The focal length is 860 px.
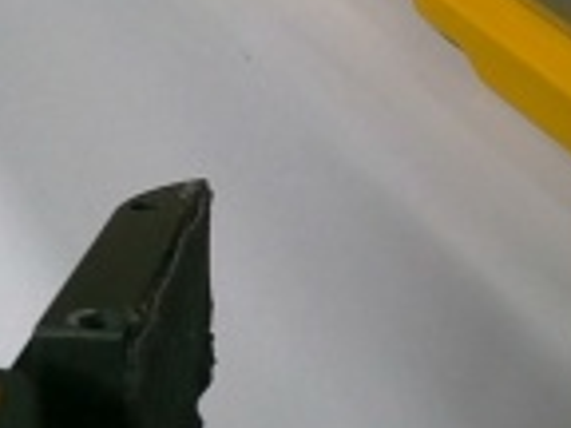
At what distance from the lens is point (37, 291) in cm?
22.7

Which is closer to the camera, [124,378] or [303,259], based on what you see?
[124,378]

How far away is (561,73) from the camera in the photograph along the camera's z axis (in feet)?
0.649

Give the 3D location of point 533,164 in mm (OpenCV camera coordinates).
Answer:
(62, -12, 212)

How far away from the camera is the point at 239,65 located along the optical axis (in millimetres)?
249

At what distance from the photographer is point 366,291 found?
0.206m

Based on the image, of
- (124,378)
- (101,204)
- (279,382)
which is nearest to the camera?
(124,378)

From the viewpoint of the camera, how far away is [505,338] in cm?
19.3

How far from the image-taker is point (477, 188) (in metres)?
0.212

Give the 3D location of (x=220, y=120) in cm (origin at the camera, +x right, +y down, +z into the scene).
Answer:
(-1.8, -2.6, 24.1)

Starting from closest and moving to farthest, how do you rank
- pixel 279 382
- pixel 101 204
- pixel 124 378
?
pixel 124 378 → pixel 279 382 → pixel 101 204

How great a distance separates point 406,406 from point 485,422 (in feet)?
0.057

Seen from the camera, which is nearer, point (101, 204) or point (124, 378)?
point (124, 378)

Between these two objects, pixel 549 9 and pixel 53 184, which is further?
pixel 53 184

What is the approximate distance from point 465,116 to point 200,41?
3.31 inches

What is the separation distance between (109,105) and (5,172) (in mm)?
35

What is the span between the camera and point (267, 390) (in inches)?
7.87

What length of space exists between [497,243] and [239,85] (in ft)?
0.286

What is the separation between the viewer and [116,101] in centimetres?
25.3

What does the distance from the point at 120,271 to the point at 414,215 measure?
0.452ft

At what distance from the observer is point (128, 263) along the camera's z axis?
85mm

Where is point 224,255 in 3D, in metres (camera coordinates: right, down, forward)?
(-0.015, 0.010, 0.219)

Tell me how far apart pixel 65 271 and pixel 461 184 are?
0.105m
